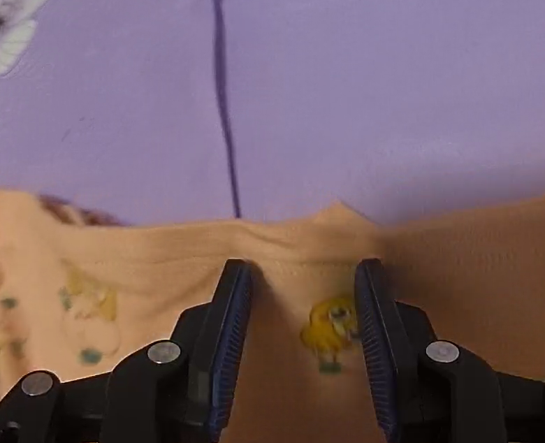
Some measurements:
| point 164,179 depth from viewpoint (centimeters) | 17.5 |
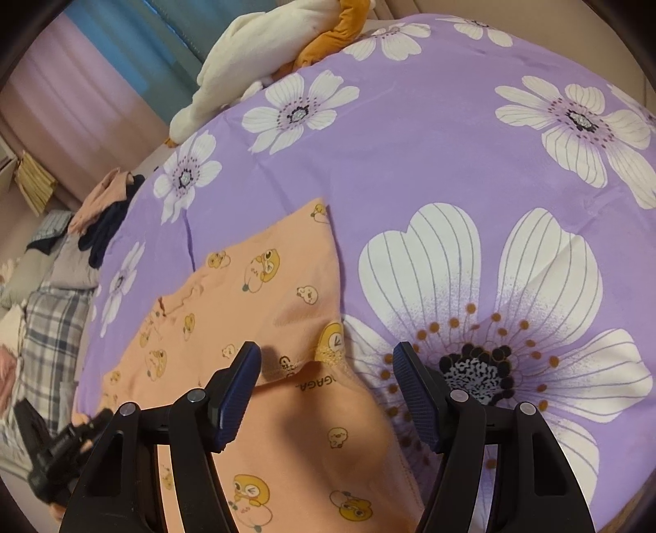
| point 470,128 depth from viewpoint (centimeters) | 19.2 |
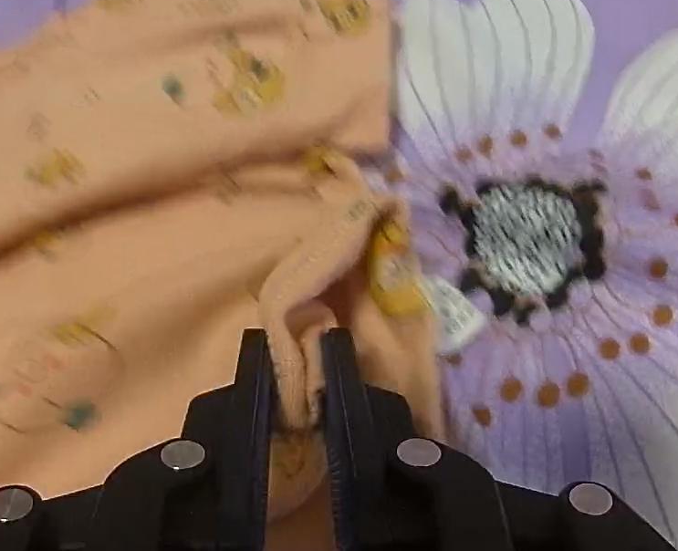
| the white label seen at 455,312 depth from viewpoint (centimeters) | 14.9 |
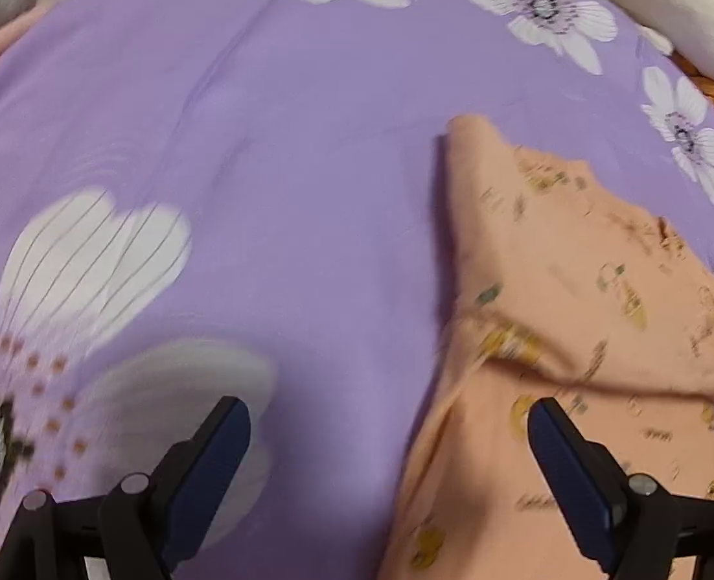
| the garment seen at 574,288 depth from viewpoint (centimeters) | 19.5 |
